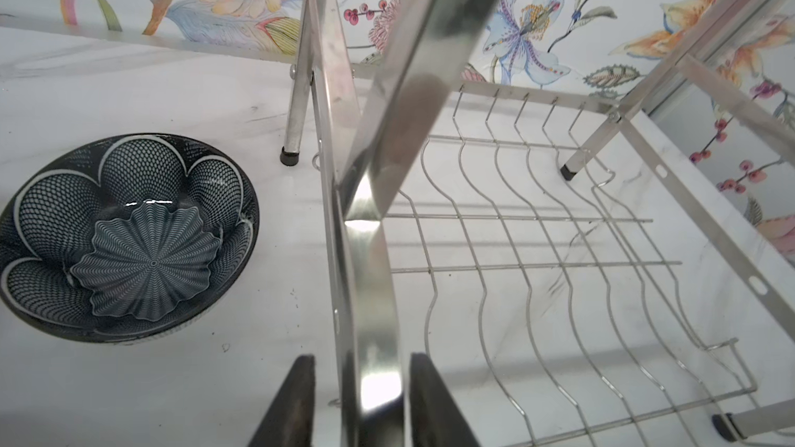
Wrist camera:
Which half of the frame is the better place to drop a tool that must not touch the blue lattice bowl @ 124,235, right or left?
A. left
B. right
B
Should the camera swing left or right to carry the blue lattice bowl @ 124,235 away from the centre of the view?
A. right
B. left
A
